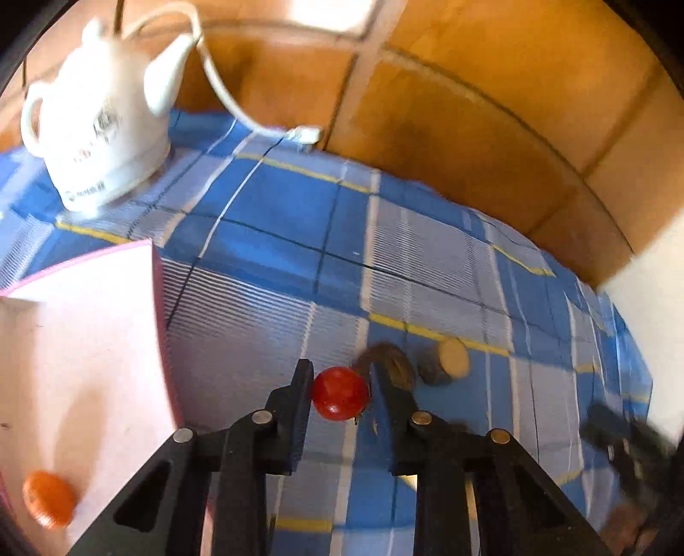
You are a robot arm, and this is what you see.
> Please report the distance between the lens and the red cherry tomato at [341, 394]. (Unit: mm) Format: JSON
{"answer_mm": 106}
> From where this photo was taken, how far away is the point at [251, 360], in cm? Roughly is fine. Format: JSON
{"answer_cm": 16}
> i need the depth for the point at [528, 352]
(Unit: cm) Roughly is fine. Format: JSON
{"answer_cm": 24}
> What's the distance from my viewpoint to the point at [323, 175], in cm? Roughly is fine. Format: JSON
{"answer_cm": 27}
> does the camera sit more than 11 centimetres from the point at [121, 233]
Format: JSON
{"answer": true}
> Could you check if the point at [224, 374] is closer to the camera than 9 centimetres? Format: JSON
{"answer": false}
